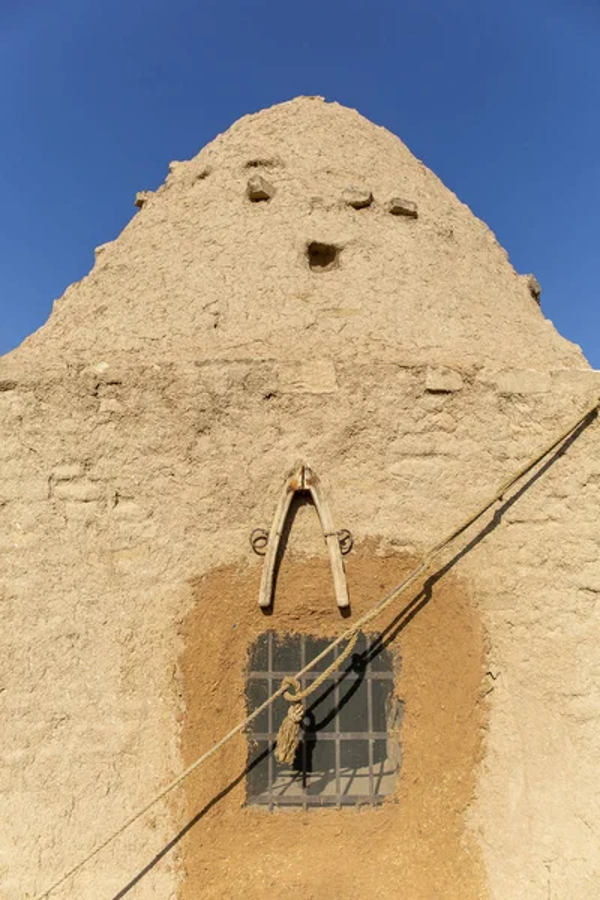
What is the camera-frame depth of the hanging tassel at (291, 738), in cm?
327.1
